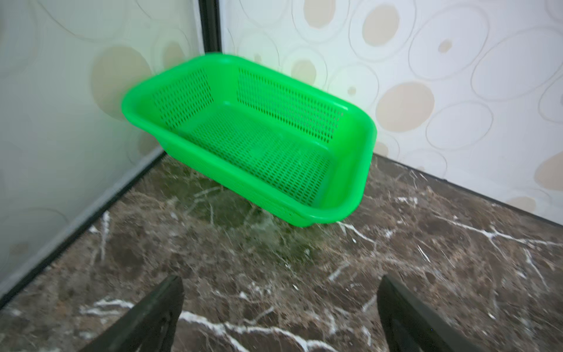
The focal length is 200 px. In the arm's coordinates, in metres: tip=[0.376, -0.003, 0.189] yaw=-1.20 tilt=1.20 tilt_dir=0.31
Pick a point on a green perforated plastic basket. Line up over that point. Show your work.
Green perforated plastic basket: at (280, 141)
Where the gripper would land: (254, 332)
Gap right in the picture ≈ 0.029 m
Gap up in the picture ≈ 0.310 m
Picture right, in the arm's axes = (cos(yaw), sin(yaw)) = (cos(-1.20), sin(-1.20)) = (0.362, -0.932)
Picture up, in the arm's axes = (-sin(yaw), cos(yaw)) = (0.932, 0.362)
Move = gap right * picture right + gap up * picture up = 0.029 * (0.362, -0.932) + 0.310 * (0.932, 0.362) = (0.299, 0.085) m
Goal = tip + move = (0.376, -0.003) + (0.299, 0.085) = (0.675, 0.082) m
Length of the move = sqrt(0.299^2 + 0.085^2) = 0.311 m
Lined up before moving (within 0.02 m)? 0.311 >= 0.02, so no
